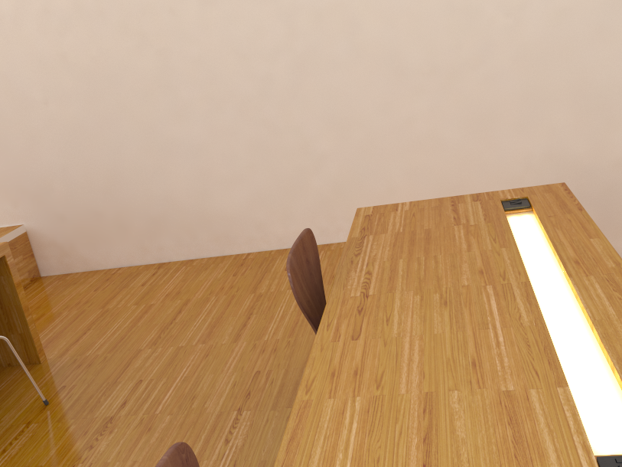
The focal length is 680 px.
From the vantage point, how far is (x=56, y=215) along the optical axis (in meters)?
4.41

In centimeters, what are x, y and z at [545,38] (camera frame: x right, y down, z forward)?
(124, -103, 361)

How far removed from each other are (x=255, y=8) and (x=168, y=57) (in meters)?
0.59

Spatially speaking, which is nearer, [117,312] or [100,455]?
[100,455]

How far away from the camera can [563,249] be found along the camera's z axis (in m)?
1.85

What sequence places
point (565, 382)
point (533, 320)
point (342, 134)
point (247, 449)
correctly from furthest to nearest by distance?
point (342, 134) > point (247, 449) > point (533, 320) > point (565, 382)

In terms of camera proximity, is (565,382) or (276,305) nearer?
(565,382)

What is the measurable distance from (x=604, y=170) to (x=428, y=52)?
1.18 metres

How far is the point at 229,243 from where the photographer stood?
14.1ft

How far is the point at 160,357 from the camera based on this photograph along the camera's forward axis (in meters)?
3.05

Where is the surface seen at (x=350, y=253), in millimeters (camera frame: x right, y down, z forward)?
(125, 61, 2128)

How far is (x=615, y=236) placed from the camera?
3.89 m

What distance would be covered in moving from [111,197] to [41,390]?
164 cm

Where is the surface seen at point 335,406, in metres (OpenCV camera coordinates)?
(0.05, 0.34, 1.31)

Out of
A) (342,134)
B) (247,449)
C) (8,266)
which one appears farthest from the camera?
(342,134)

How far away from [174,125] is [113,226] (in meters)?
0.81

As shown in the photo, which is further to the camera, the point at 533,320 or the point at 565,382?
the point at 533,320

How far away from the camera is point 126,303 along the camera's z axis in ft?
12.4

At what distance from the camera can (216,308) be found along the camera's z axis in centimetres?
349

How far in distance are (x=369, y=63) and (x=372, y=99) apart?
0.20 metres

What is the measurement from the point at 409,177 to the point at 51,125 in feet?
7.30

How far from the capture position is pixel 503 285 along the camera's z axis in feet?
5.59

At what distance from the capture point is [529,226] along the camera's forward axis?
214cm
